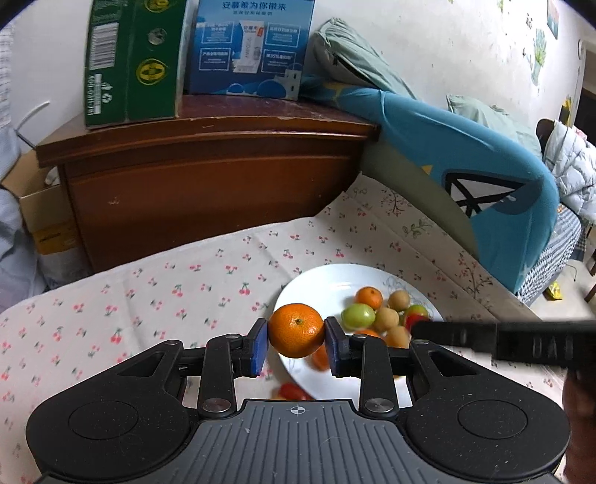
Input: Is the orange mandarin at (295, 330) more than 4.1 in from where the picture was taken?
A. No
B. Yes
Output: B. Yes
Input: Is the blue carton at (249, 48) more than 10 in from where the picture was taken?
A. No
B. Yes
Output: B. Yes
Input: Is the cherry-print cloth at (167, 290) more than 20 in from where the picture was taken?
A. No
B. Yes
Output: A. No
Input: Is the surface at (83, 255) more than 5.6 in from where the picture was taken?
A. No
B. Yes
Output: B. Yes
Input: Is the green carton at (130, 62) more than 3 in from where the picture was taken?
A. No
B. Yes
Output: B. Yes
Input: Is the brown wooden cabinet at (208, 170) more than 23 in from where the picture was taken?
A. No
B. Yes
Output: A. No
